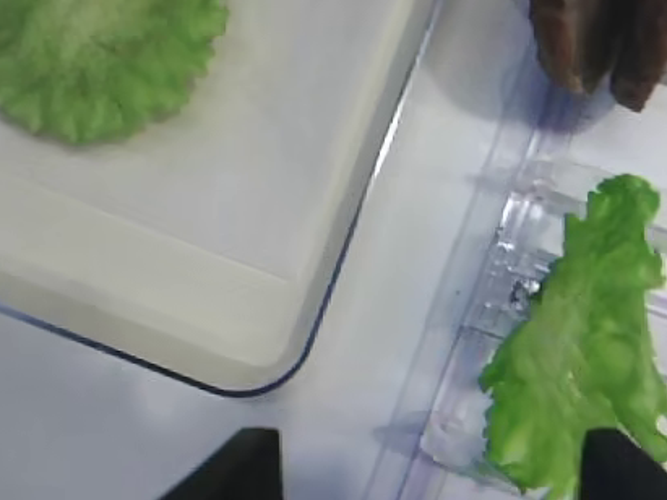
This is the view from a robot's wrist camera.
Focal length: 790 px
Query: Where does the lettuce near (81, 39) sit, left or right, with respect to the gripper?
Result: Left.
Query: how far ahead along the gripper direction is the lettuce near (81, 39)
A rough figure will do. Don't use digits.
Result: Two hundred twenty-four millimetres.
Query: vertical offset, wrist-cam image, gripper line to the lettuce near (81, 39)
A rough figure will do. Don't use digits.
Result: Up by fifty millimetres.
